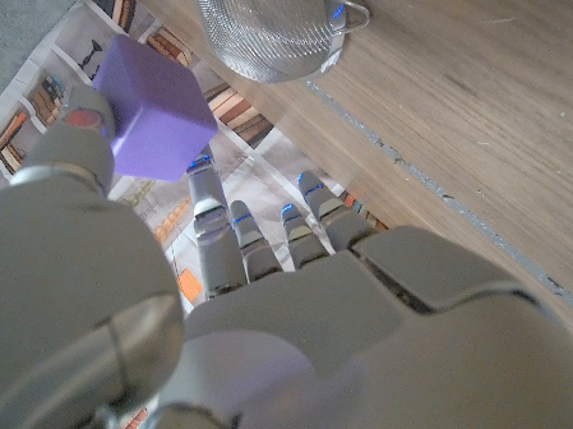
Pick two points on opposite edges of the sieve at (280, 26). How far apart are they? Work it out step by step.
Actual size ≈ 11.9 cm
Endpoints: (203, 26), (364, 26)
Apparent size = 364 - 203 = 161 px
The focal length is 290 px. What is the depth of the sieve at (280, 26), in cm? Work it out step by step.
Distance from the camera = focal length · actual size / apparent size = 290 · 11.9 / 161 = 21.4 cm
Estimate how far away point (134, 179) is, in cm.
66.7
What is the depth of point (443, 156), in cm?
24.4
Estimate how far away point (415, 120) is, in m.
0.237
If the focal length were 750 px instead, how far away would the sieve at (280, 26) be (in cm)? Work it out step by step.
Distance from the camera = focal length · actual size / apparent size = 750 · 11.9 / 161 = 55.4 cm
